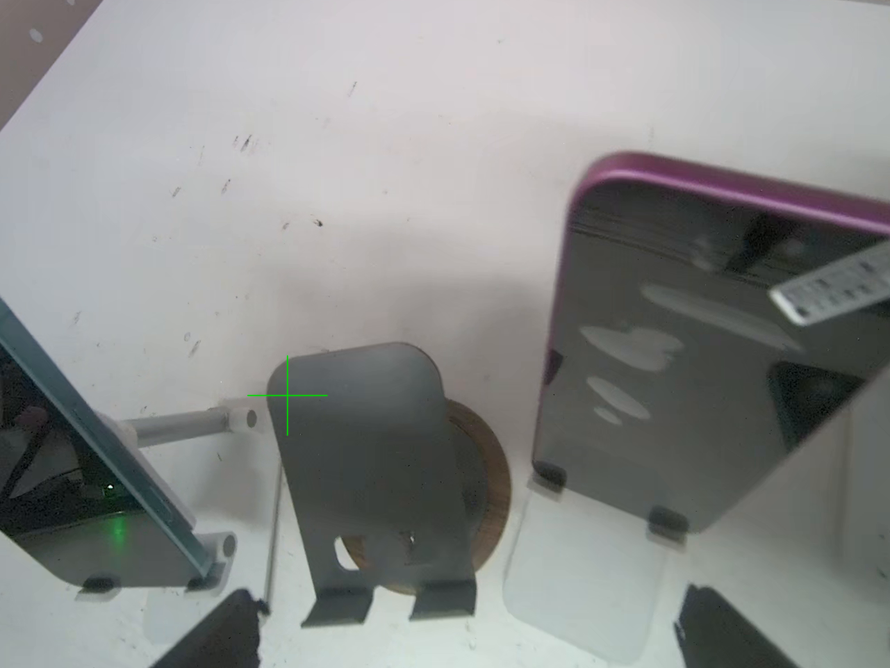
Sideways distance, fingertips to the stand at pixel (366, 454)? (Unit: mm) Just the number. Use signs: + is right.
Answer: -39
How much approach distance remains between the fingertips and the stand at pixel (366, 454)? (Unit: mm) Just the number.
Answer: 80
